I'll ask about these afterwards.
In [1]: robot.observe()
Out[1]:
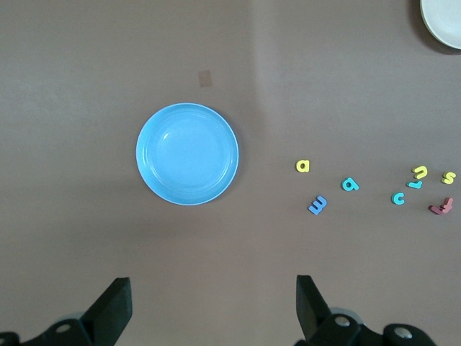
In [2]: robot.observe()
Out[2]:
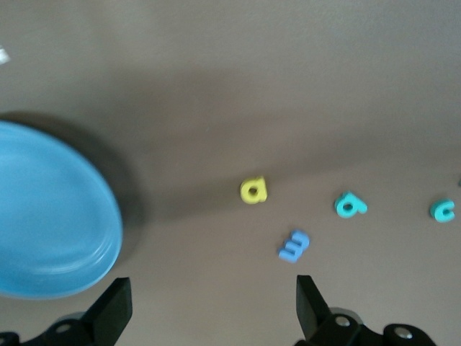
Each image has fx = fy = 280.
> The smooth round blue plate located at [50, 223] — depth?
29.1 cm.
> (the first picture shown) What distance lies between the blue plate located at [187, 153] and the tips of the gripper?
41.5 cm.
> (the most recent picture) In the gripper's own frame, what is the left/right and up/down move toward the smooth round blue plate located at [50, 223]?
18.2 cm left, then 0.1 cm up.
